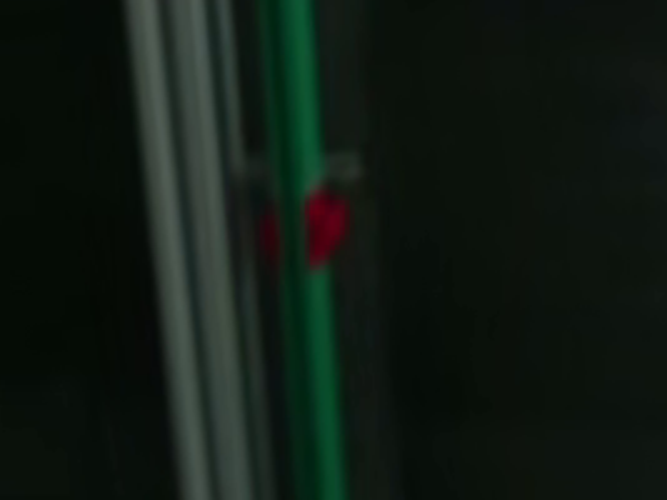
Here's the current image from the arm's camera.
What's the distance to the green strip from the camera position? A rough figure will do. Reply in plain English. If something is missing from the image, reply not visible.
Approximately 2.2 m.
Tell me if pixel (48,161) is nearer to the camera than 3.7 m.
yes
